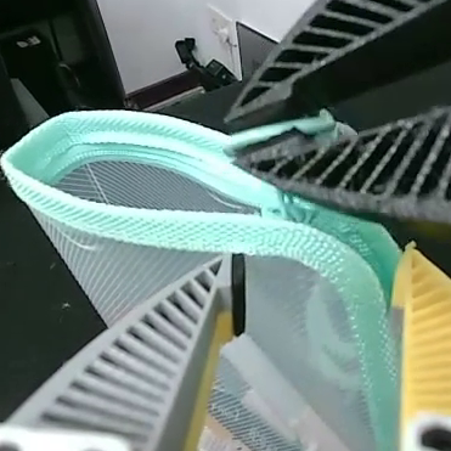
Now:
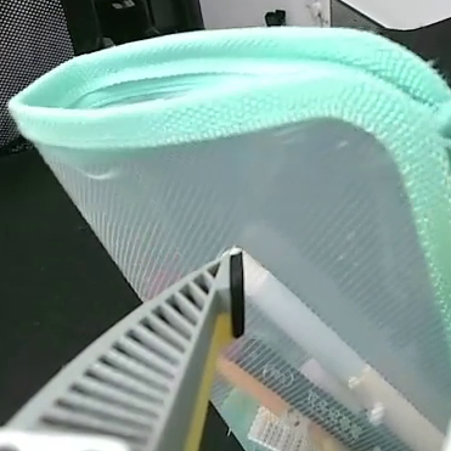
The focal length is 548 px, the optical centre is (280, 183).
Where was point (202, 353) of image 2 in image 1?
on the gripper
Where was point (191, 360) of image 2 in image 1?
on the gripper
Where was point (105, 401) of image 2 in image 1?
on the gripper
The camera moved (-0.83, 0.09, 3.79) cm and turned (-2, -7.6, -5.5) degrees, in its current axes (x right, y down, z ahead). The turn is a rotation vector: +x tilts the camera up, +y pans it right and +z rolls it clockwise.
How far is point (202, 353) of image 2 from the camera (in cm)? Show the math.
In image 1: it moves with the camera, so can't triangulate
Depth ≈ 11.0 cm
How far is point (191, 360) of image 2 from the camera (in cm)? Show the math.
In image 1: it moves with the camera, so can't triangulate
Depth ≈ 10.3 cm
